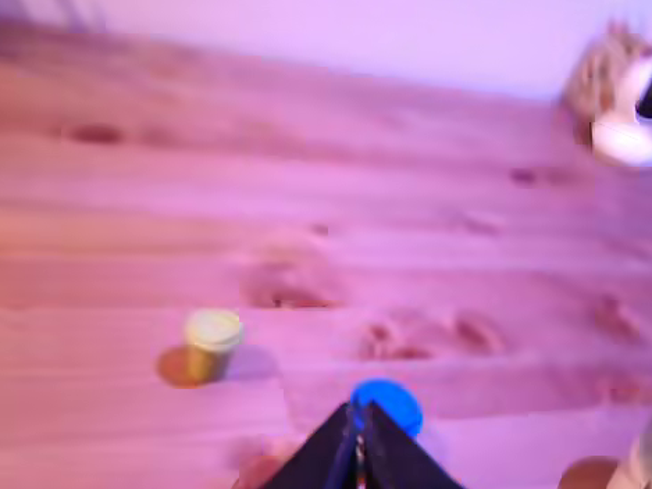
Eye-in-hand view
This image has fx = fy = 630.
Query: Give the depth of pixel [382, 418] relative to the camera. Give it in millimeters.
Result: Pixel [382, 418] appears at a camera distance of 117 mm.
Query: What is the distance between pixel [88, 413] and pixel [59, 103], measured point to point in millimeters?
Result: From pixel [88, 413] to pixel [59, 103] it is 320 mm.
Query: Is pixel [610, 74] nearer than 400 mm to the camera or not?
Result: No
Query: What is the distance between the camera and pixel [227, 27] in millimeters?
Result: In camera coordinates, pixel [227, 27] has a depth of 697 mm.
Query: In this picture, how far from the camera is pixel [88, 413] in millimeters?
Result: Pixel [88, 413] sits 302 mm from the camera.
